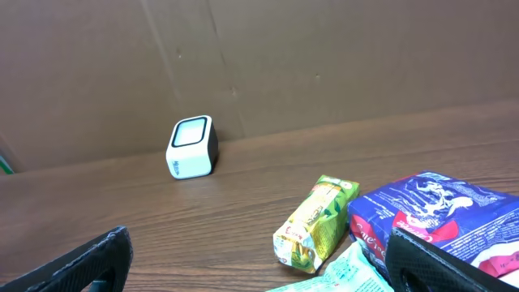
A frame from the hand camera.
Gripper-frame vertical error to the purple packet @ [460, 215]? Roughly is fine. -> 6 cm down
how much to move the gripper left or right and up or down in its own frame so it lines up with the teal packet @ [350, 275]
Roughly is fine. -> 9 cm right and 14 cm down
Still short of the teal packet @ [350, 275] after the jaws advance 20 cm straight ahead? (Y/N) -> N
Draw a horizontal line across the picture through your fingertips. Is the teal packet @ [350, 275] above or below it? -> below
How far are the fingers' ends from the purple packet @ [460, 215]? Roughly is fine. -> 20 cm
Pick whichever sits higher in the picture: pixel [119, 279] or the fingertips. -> the fingertips
